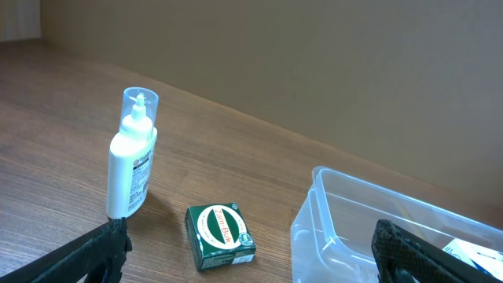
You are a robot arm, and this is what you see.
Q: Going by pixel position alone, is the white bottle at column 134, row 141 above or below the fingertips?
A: The white bottle at column 134, row 141 appears above the fingertips in the photo.
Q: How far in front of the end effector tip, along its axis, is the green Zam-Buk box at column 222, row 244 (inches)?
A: 4.6in ahead.
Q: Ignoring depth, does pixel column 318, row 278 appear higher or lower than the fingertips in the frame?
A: Pixel column 318, row 278 is lower in the frame.
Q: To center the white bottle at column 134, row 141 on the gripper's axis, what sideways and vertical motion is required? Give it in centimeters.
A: It's 10.6cm to the left and 2.9cm down.
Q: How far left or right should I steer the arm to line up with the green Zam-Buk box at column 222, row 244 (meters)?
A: Something like 0.029m to the left.
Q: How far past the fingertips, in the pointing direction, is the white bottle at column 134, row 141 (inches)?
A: 5.3in in the pointing direction.
